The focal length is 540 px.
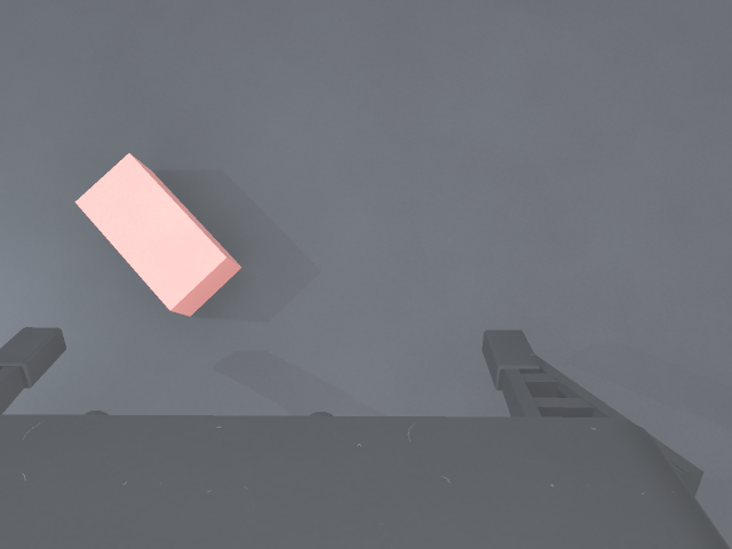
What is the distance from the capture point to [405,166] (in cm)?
16.6

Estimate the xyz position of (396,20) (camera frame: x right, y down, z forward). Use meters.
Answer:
(0.010, -0.083, 0.176)

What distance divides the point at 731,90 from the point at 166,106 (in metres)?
0.175

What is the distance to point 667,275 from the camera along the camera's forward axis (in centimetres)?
15.2

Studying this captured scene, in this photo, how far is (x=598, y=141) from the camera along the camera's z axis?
0.162 metres

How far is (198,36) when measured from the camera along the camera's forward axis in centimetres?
18.2

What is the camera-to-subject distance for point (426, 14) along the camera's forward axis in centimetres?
17.5

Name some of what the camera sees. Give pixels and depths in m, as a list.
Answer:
- block (158,236): 0.154 m

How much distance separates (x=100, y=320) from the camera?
0.542ft

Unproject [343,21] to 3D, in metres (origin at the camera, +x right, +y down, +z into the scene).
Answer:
(-0.007, -0.083, 0.178)

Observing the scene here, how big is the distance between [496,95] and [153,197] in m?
0.108

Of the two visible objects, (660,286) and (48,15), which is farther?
(48,15)

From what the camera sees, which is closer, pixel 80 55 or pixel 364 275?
pixel 364 275

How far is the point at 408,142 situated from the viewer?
16.7 cm

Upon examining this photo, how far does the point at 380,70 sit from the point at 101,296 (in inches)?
4.44

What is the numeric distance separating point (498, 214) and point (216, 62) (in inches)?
4.12

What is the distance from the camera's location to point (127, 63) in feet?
0.598
